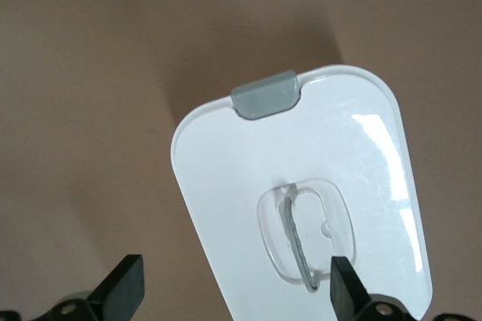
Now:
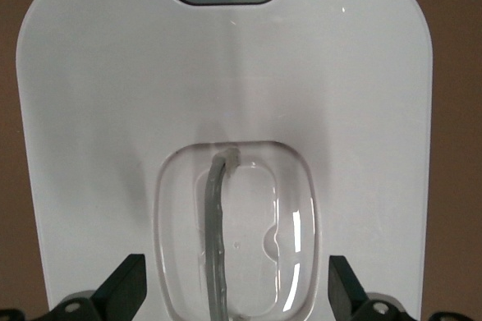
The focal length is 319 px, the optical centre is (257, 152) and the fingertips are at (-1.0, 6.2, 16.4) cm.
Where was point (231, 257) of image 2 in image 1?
[305, 241]
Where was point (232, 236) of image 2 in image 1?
[303, 230]
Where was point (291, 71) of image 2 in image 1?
[315, 140]
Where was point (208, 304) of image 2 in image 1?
[298, 268]
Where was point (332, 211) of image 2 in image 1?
[356, 207]
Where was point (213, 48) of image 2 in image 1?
[270, 138]
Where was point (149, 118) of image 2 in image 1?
[245, 181]
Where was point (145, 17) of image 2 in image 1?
[231, 132]
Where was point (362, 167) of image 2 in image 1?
[368, 181]
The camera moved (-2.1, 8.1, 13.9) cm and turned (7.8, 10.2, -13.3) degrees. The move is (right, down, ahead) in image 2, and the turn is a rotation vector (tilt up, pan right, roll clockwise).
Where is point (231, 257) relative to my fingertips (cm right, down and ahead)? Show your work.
Same point in image 1: (305, 241)
Lens distortion: small
Corrected for the turn = (305, 241) rotated by (-7.8, -10.2, 13.3) degrees = (221, 292)
Shift in y = 292 - 257 = 35 px
Pixels from centre = 292 - 152 = 140 px
Depth = (focal length * move down - pixels from centre * move ahead) / shift = (319 * 8.1 - 140 * 13.9) / 35 = (2583.9 - 1946) / 35 = 637.9 / 35 = 18.2 cm
Right of the camera = (x - centre x) * depth / focal length = (231 - 257) * 18.2 / 319 = -1.5 cm
Down from the camera = (y - centre y) * depth / focal length = (257 - 152) * 18.2 / 319 = 6.0 cm
From the fingertips = (right, down, depth) - fingertips = (-1.5, 6.0, 18.2) - (-1.0, 6.2, 16.4) = (-0.5, -0.2, 1.8) cm
Between the fingers? no
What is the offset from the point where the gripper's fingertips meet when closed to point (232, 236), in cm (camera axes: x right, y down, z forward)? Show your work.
Same point in image 1: (303, 230)
Lens distortion: small
Corrected for the turn = (303, 230) rotated by (-7.8, -10.2, 13.3) degrees = (222, 279)
Shift in y = 279 - 236 = 43 px
Pixels from centre = 279 - 152 = 127 px
Depth = (focal length * move down - pixels from centre * move ahead) / shift = (319 * 8.1 - 127 * 13.9) / 43 = (2583.9 - 1765.3) / 43 = 818.6 / 43 = 19.0 cm
Right of the camera = (x - centre x) * depth / focal length = (232 - 257) * 19.0 / 319 = -1.5 cm
Down from the camera = (y - centre y) * depth / focal length = (236 - 152) * 19.0 / 319 = 5.0 cm
From the fingertips = (right, down, depth) - fingertips = (-1.5, 5.0, 19.0) - (-1.0, 6.2, 16.4) = (-0.5, -1.2, 2.6) cm
Between the fingers? no
